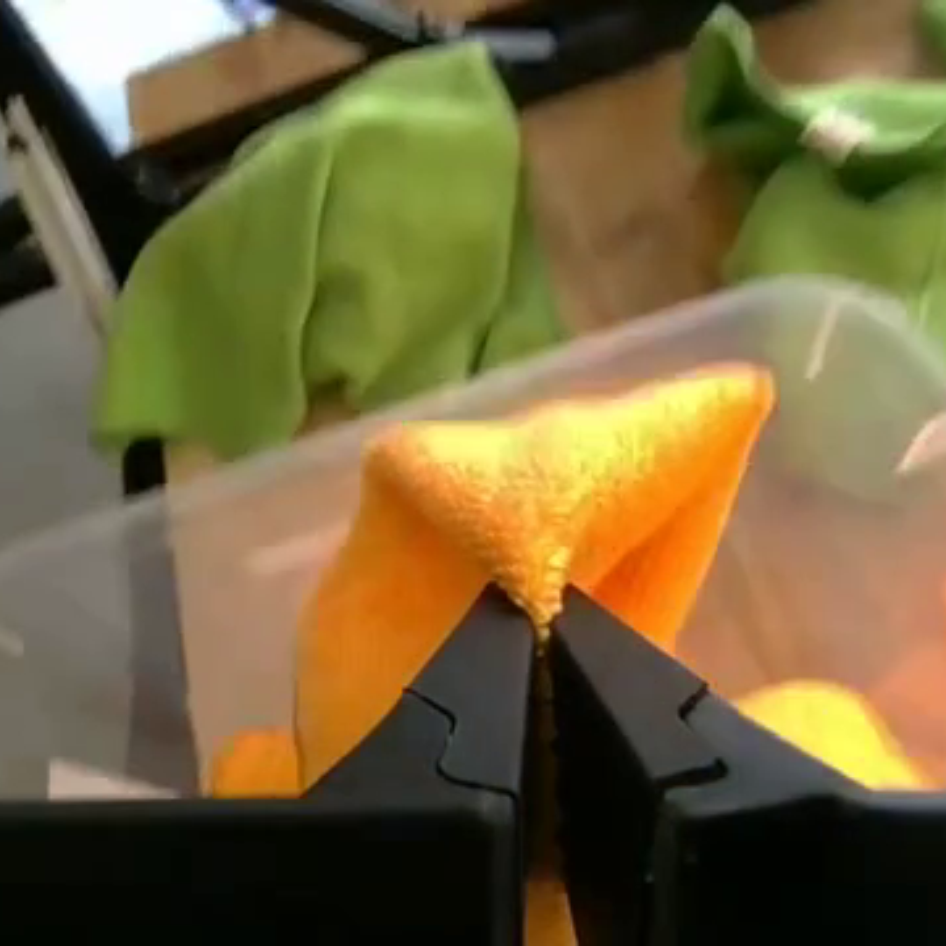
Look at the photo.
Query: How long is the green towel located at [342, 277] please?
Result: 20.1 cm
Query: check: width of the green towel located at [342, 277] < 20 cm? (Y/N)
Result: Y
